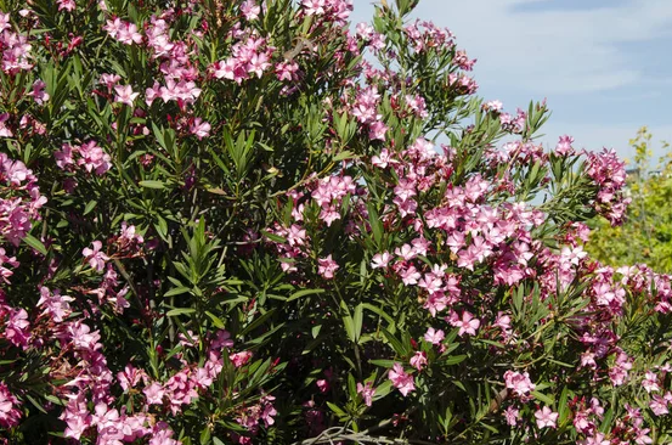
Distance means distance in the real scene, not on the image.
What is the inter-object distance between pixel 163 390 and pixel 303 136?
51.9 inches

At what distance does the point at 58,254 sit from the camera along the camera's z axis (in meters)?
3.43

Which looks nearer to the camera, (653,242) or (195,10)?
(195,10)

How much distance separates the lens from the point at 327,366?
3.95 meters

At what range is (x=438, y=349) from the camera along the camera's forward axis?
3.16 metres

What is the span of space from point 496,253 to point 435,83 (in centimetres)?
204

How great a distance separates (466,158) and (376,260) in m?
0.60

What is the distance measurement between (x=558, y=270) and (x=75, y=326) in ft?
6.70

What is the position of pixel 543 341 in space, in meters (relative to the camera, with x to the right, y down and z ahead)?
(0.88, 0.50, 3.42)

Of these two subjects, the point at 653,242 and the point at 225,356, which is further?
the point at 653,242

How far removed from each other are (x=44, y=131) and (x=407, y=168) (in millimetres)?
1477

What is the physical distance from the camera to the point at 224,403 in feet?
9.95

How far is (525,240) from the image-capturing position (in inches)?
132

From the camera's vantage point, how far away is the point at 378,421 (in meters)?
3.78

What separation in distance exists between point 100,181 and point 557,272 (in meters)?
1.96

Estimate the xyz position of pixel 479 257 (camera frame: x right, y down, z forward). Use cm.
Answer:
(55, 13, 312)

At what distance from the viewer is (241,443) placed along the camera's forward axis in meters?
3.44

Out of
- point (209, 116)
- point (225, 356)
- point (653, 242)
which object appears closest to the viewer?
point (225, 356)

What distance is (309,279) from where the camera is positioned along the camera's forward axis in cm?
337

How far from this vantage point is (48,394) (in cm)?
292

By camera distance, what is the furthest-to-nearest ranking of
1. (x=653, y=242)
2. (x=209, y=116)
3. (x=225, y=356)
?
(x=653, y=242) → (x=209, y=116) → (x=225, y=356)

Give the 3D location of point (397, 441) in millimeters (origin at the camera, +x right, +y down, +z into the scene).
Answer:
(263, 929, 3424)

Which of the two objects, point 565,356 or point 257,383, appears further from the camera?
point 565,356
